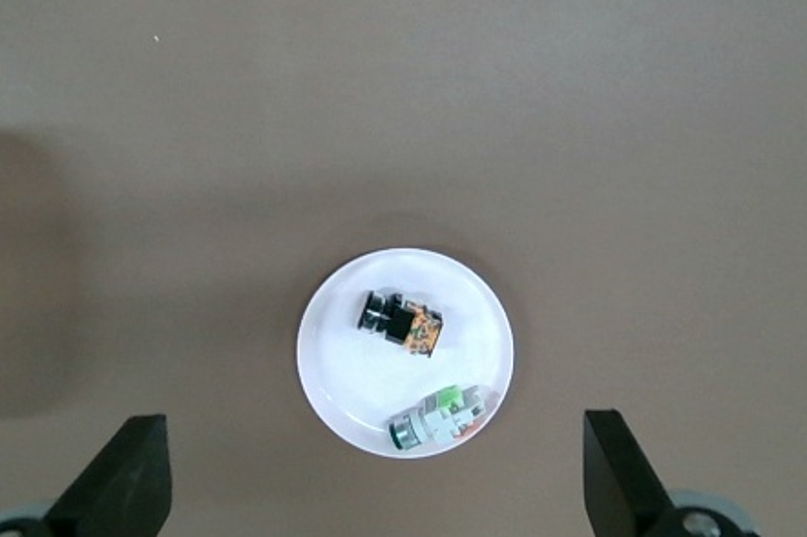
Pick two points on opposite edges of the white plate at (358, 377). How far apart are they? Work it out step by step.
Real size ≈ 18.3 cm
Edges: (298, 353), (512, 353)
Size in pixels = 512 - 298 = 214 px
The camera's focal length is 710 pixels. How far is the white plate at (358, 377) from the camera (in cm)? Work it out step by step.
Depth = focal length * real size / size in pixels = 710 * 18.3 / 214 = 60.7 cm
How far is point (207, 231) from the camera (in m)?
0.610
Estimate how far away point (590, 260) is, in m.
0.607
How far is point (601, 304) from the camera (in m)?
0.610
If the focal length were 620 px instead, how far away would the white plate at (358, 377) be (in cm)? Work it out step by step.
Depth = focal length * real size / size in pixels = 620 * 18.3 / 214 = 53.0 cm
